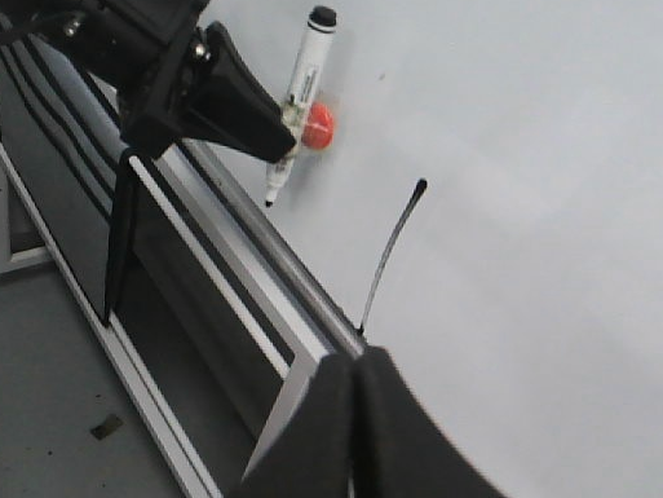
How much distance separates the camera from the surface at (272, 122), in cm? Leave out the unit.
33.8
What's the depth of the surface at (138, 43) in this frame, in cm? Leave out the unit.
29.2
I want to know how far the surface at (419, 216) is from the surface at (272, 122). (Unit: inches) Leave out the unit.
3.7
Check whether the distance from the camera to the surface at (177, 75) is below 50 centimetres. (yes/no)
Yes
